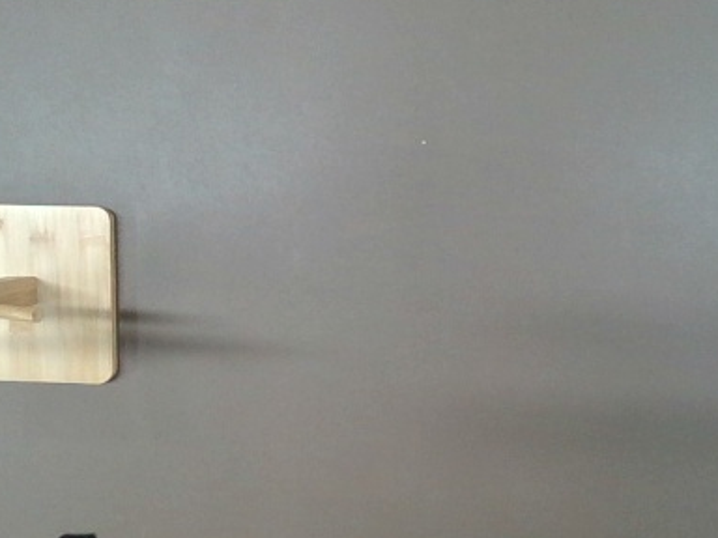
Question: What depth would a depth sensor at the camera report for the spot at pixel (197, 251)?
Answer: 65.2 cm.

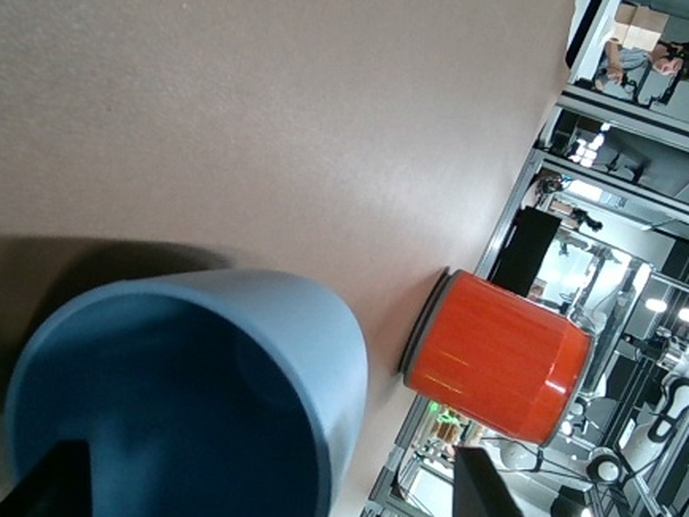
Question: What depth would a depth sensor at the camera report for the spot at pixel (3, 348)?
Answer: 13.3 cm.

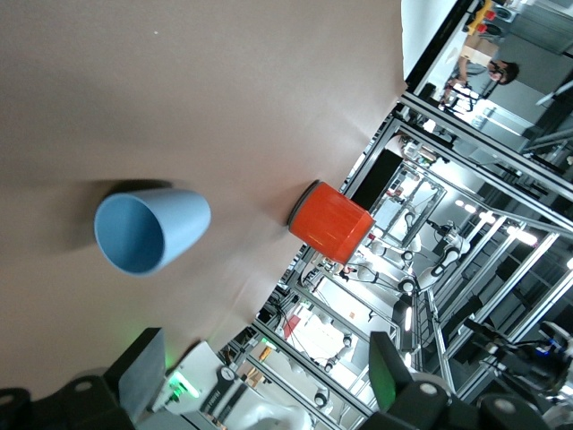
Question: What depth would a depth sensor at the camera report for the spot at pixel (27, 94)?
Answer: 20.9 cm.

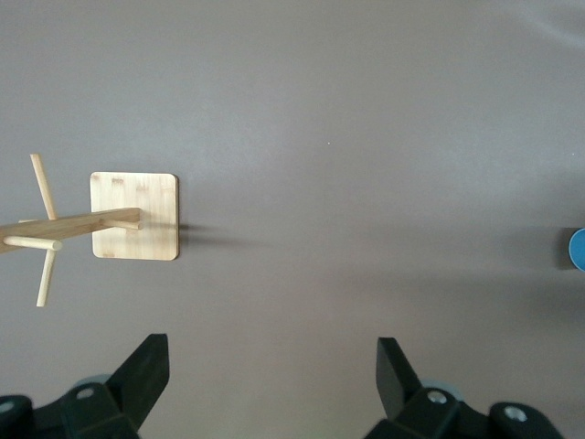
Question: What depth would a depth sensor at the camera report for the spot at pixel (470, 306)?
Answer: 66.0 cm.

